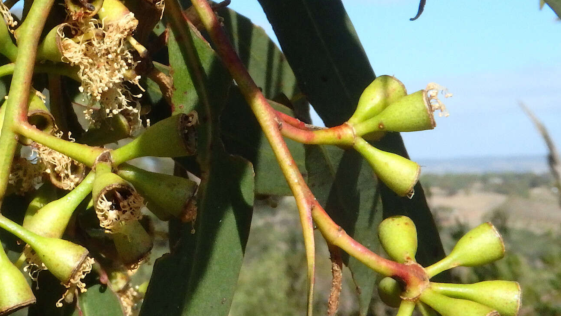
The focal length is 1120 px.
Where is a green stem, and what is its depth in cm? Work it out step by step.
Location: (60, 144)
Edge pixels: (15, 126), (96, 158)
Span in pixels = √((96 - 15)² + (158 - 126)²) = 87 px
Physical span ≈ 1.4 cm
Distance from the camera = focal length · physical span / span in pixels = 1120 · 1.4 / 87 = 18.0 cm
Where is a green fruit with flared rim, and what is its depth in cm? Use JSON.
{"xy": [5, 278], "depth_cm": 16.3}
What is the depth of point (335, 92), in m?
0.229
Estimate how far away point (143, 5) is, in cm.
21.9
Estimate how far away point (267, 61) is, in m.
0.270
